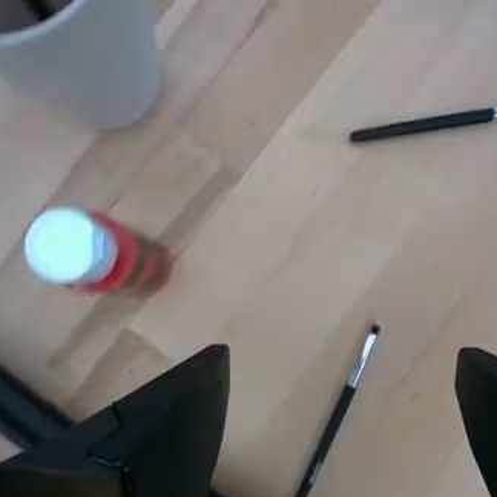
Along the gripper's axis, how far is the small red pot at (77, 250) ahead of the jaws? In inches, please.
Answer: Approx. 3.0 inches.
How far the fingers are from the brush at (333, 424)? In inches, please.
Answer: Approx. 6.9 inches.
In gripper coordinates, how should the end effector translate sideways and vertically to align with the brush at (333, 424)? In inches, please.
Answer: 0.4 inches to the right and 4.4 inches down.
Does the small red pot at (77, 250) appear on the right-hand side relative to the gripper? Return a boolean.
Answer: False
